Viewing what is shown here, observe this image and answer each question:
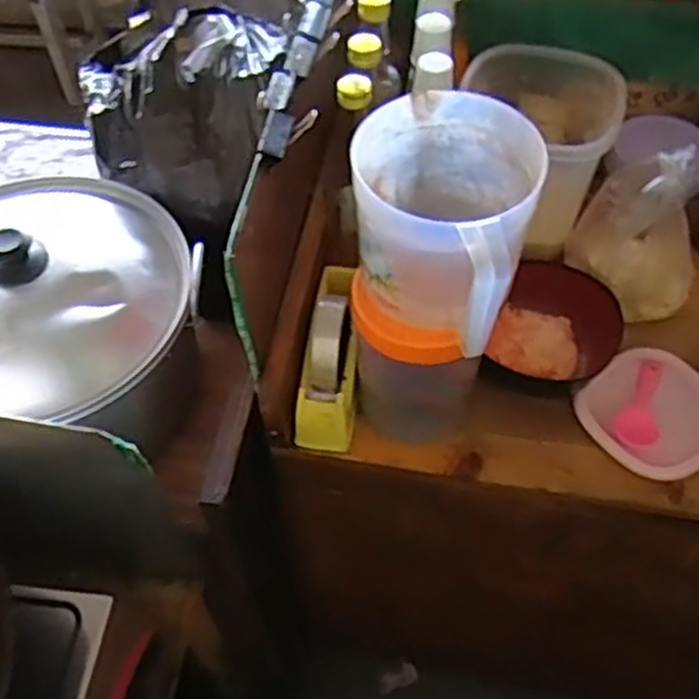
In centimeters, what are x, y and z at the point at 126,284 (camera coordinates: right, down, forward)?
(-21.9, -6.4, 76.5)

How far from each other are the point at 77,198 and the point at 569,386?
57.3 cm

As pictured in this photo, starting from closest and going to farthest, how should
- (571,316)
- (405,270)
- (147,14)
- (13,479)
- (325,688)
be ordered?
(405,270) → (13,479) → (571,316) → (147,14) → (325,688)

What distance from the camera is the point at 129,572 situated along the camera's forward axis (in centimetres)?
83.0

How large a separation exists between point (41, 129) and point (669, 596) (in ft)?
3.622

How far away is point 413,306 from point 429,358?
48 mm

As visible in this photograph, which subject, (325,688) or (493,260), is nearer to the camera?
(493,260)

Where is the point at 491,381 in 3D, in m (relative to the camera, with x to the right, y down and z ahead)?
(0.147, 0.033, 0.814)

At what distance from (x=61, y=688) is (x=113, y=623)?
0.226 feet

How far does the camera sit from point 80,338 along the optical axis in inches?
29.25

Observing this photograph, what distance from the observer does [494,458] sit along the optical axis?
0.785m

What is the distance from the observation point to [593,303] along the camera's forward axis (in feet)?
2.721

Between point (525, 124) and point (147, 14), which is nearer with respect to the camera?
point (525, 124)

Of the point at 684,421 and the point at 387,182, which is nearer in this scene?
the point at 387,182

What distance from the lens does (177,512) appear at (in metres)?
0.890

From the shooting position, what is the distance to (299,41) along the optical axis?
731 mm

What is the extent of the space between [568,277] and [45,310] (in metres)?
0.535

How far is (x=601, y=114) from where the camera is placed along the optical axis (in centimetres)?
87.2

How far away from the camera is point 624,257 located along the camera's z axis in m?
0.816

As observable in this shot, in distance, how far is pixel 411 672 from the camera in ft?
4.727

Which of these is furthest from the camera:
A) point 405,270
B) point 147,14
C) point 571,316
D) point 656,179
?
point 147,14

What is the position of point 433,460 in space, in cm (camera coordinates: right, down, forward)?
(8.3, 11.0, 77.3)

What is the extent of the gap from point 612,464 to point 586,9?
52.6 centimetres
